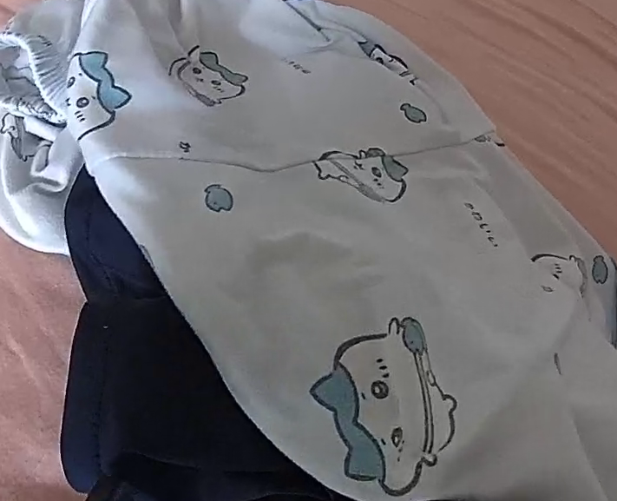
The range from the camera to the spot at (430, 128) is 8.3 inches.
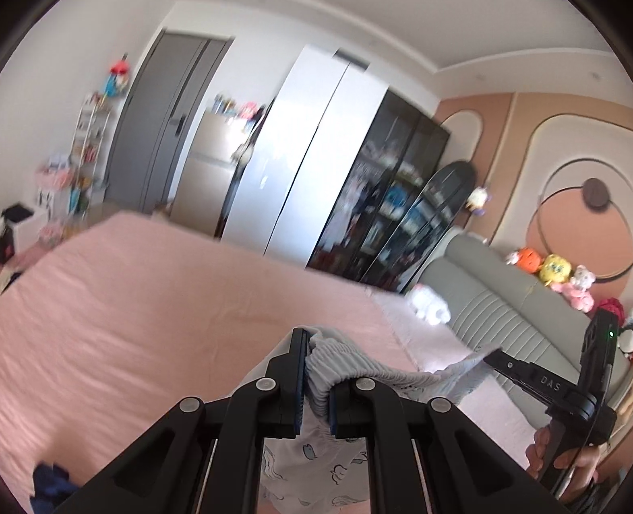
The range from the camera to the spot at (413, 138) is 71.4 inches.
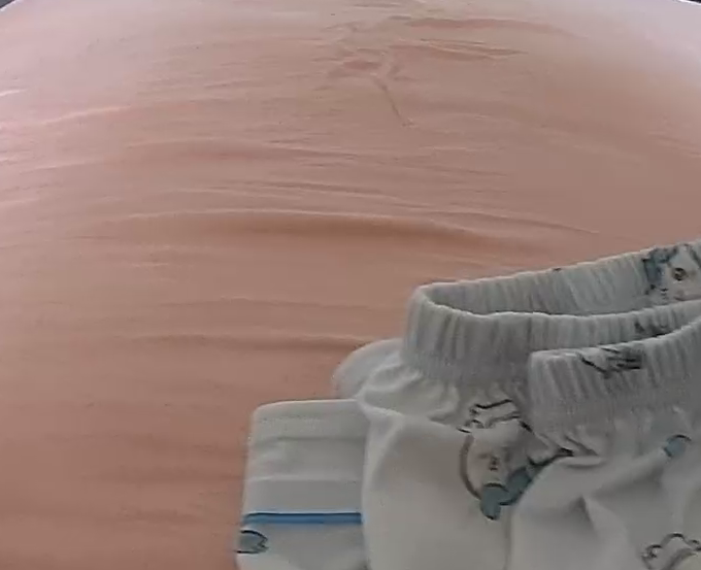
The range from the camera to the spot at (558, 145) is 15.7 inches.
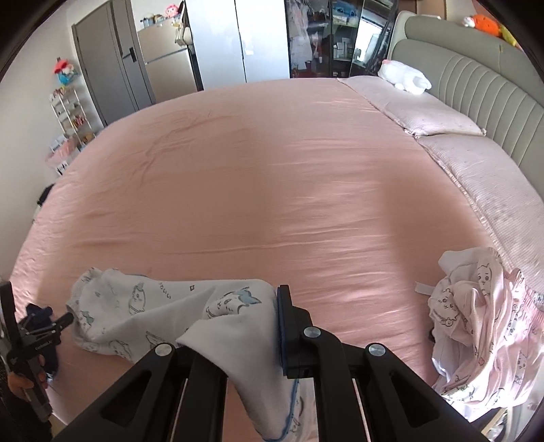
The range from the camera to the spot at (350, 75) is 52.5 inches.
